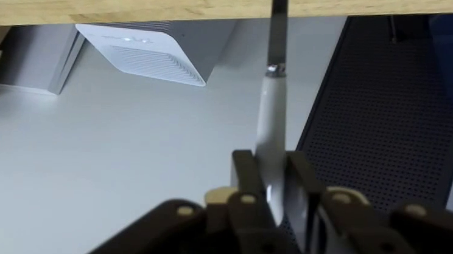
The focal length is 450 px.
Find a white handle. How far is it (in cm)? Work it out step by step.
Location: (271, 128)
Edge pixels: (254, 149), (285, 150)
Apparent size = √((285 − 254)² + (150 − 149)²) = 31 px
True size ≈ 1.1 cm
Distance from the camera = focal length × true size ÷ apparent size = 450 × 1.1 ÷ 31 = 16.0 cm
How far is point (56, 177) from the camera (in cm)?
147.0
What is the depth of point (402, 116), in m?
0.902
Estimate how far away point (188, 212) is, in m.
0.119
